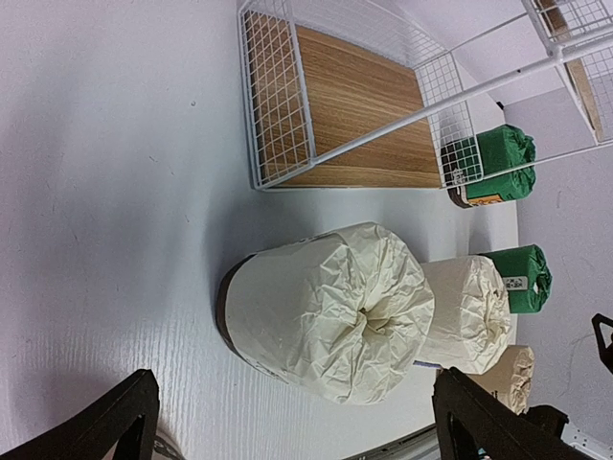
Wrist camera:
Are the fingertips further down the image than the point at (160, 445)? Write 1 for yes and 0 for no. 0.
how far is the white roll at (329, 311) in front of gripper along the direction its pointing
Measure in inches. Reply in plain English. About 2.6 inches.
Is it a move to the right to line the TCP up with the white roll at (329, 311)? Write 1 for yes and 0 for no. 1
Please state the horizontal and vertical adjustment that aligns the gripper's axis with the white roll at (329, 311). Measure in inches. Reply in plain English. Move 0.6 inches right and 0.9 inches down.
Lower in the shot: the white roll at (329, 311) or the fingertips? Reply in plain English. The fingertips are lower in the shot.
